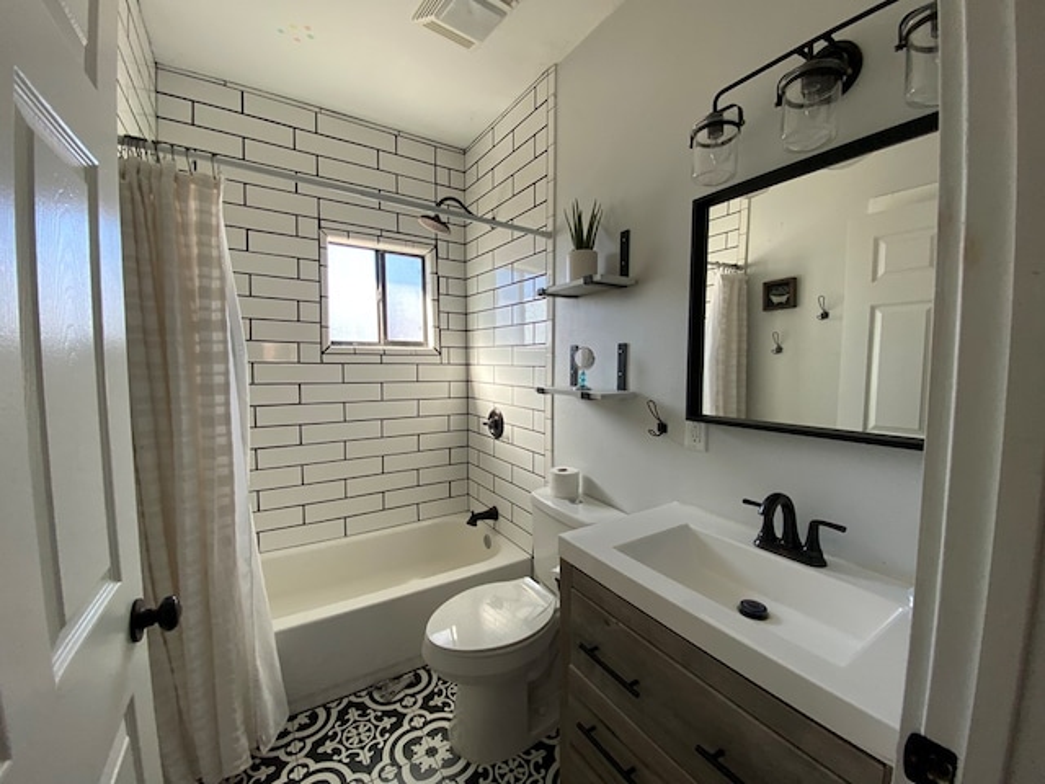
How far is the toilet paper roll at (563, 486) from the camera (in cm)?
175.8
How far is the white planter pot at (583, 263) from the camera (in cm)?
159.4
